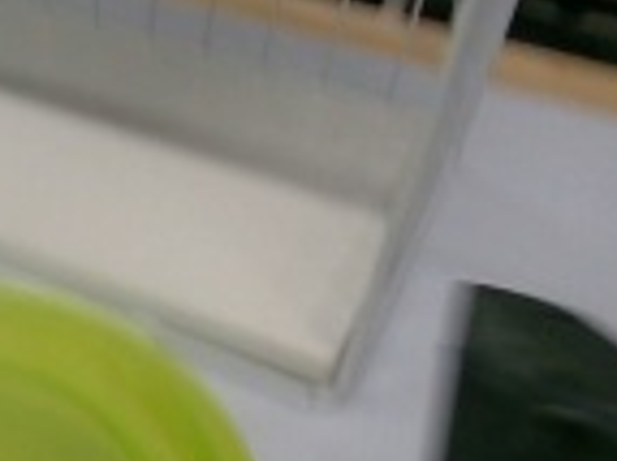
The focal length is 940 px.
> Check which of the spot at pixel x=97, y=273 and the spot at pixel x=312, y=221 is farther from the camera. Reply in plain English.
The spot at pixel x=312, y=221 sits farther back.
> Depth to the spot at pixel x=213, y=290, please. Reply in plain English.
Depth: 27.8cm.
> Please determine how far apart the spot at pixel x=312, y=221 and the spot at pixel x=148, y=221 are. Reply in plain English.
~5.4cm
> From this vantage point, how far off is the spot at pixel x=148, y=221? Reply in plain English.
Depth: 29.8cm.
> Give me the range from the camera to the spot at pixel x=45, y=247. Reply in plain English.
Estimated at 27.8cm.
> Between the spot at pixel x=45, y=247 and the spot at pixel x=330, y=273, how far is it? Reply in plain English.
Around 8.7cm.
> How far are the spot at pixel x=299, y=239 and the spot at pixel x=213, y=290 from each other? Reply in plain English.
4.0cm or so.
